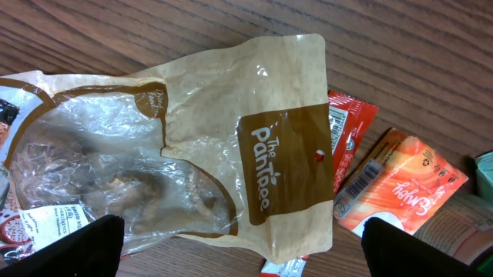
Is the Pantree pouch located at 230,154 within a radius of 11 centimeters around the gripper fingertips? yes
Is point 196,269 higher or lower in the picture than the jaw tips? lower
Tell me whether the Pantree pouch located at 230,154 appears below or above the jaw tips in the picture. above
